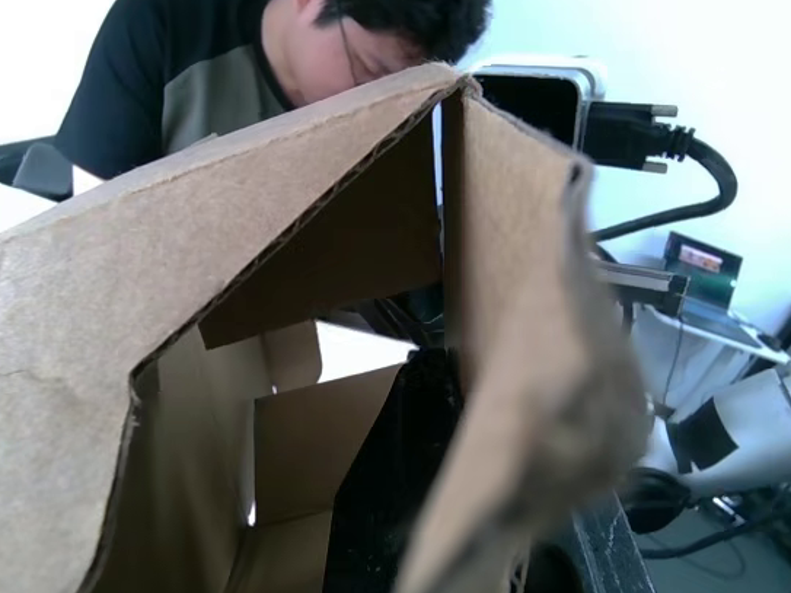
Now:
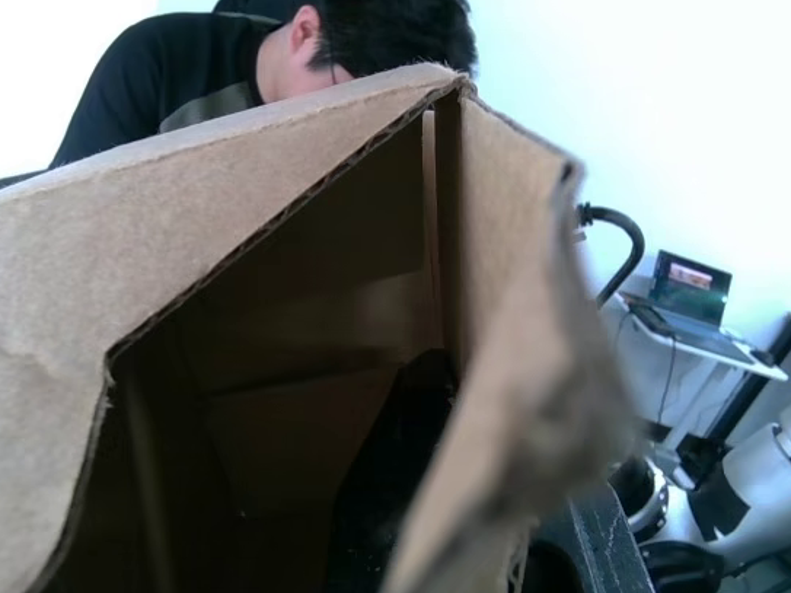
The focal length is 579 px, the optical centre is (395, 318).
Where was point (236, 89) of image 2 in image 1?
[242, 52]
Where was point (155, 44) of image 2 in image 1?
[158, 3]
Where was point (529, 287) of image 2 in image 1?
moved
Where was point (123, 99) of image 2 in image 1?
[126, 60]
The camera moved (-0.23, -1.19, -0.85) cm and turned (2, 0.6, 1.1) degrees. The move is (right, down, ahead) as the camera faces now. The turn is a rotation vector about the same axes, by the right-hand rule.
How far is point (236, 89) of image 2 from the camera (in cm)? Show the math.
Same point in image 1: (242, 52)
Lens distortion: small
Without the rotation = (242, 52) rotated by (-2, -0.6, -1.1) degrees = (233, 78)
Disparity in y = 78 − 89 = -11 px
Pixels from centre = 78 − 318 = -240 px
Depth = (focal length × move down − pixels from centre × move ahead) ÷ disparity = (579 × (-1.19) − (-240) × (-0.85)) ÷ (-11) = (-689.01 − 204) ÷ (-11) = -893.01 ÷ (-11) = 81.2 cm
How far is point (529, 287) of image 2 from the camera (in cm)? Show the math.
Same point in image 1: it moved, so can't triangulate
Estimated depth ≈ 8.0 cm
